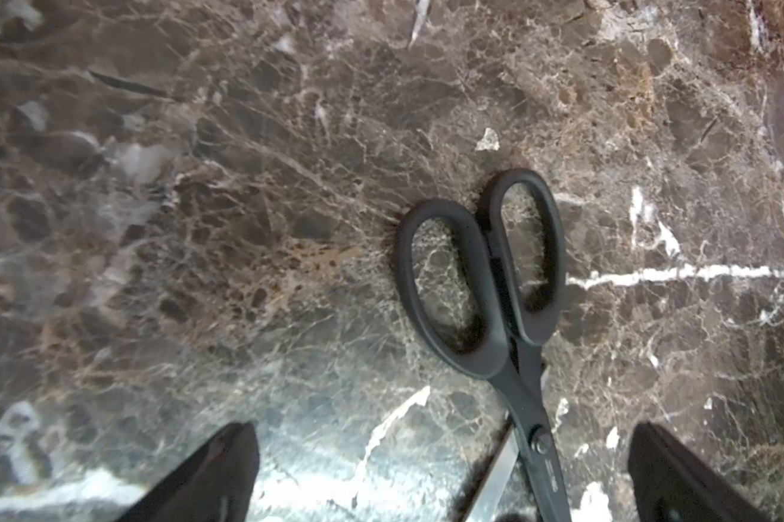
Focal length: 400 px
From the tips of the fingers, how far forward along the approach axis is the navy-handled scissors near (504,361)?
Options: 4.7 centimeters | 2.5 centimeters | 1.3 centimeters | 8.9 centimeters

4.7 centimeters

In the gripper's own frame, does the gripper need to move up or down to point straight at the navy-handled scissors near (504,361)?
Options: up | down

down

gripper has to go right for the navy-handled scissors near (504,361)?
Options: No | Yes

Yes

